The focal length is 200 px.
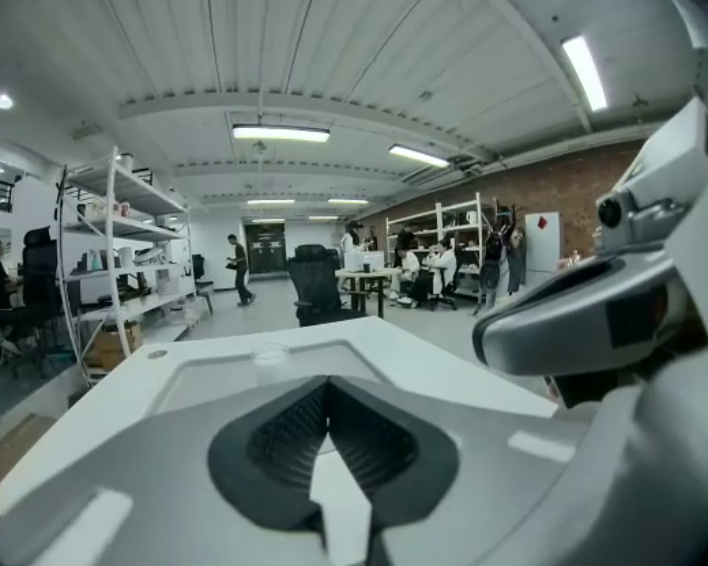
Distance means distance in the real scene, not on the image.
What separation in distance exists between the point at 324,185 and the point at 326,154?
147.7 centimetres

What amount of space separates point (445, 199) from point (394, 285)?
8.207 ft

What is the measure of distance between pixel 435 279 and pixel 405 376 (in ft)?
10.258

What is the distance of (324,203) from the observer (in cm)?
513.7

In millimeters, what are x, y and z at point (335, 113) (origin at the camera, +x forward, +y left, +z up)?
(1887, 160, 1884)

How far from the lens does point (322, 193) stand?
16.594ft

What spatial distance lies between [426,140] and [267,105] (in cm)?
240.2

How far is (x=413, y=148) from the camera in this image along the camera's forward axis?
8.577 feet

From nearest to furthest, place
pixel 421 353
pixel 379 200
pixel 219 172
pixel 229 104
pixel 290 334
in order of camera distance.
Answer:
pixel 421 353 < pixel 290 334 < pixel 229 104 < pixel 219 172 < pixel 379 200

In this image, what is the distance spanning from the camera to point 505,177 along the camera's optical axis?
3.069 m

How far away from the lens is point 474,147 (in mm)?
2901

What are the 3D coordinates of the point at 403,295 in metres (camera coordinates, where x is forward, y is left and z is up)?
(3.629, -0.883, -0.229)

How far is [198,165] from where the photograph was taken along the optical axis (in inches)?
108.30

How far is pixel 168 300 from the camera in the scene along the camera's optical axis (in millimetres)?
1779

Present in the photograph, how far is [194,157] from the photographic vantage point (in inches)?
97.59

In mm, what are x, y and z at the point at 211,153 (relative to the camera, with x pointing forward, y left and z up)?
(2523, 2257, 2137)

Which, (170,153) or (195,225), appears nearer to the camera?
(170,153)

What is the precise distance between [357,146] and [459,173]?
2.096 meters

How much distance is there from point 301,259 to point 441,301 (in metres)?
2.622

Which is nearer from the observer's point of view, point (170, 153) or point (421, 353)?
point (421, 353)

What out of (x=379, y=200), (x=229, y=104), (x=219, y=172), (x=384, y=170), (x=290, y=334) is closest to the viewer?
(x=290, y=334)

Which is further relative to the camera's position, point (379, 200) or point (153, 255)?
point (379, 200)

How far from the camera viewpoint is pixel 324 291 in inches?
73.57
